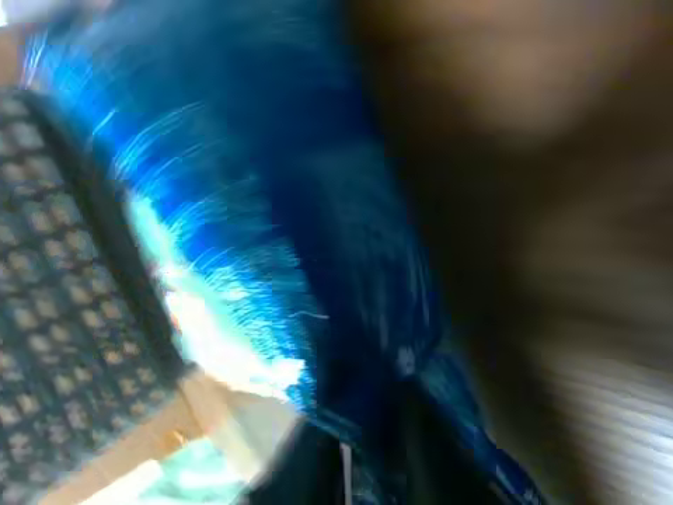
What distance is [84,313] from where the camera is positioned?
16.91 inches

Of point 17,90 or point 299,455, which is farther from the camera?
point 17,90

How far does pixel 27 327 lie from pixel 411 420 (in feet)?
1.428

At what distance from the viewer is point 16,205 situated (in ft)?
1.319

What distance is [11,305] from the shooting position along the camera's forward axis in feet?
1.305

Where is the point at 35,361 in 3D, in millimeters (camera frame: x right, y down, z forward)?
(-262, 95, 407)

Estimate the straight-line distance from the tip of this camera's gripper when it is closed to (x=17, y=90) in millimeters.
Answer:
474

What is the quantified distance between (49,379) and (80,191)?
0.562 feet

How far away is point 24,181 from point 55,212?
0.113ft

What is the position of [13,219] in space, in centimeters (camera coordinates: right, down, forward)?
(-27.7, -2.8, 40.0)

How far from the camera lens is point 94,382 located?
436 mm

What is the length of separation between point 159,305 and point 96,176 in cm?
13.9

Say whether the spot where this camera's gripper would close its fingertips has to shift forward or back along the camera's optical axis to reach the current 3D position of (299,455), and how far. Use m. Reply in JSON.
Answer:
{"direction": "back", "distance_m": 0.031}

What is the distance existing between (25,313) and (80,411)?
10.3 cm

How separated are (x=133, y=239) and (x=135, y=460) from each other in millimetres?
618

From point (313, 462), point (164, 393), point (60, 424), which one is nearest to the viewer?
point (313, 462)

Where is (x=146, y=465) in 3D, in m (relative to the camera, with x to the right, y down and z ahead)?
(-0.371, 0.417, 0.906)

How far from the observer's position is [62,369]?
41.9cm

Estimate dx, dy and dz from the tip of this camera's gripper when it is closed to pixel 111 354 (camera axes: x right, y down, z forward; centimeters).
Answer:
(-21.9, 6.3, 34.9)

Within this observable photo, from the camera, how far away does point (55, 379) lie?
416 mm

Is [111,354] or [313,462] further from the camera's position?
[111,354]

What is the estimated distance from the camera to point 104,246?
0.441 metres

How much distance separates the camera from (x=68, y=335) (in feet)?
1.382

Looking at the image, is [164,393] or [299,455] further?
[164,393]

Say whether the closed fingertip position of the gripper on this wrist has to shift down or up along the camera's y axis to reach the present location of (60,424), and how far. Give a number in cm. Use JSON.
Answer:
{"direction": "down", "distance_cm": 12.1}

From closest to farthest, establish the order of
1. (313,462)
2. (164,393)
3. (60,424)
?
(313,462) → (60,424) → (164,393)

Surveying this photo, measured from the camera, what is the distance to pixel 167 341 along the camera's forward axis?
18.83 inches
